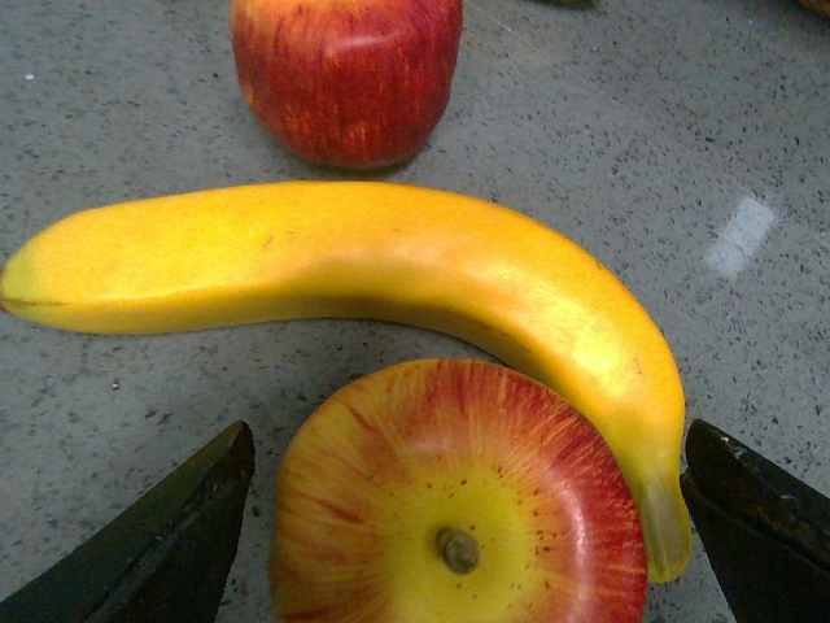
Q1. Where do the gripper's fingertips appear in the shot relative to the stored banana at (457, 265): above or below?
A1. below

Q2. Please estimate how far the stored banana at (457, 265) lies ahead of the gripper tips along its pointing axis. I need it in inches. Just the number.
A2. 1.7

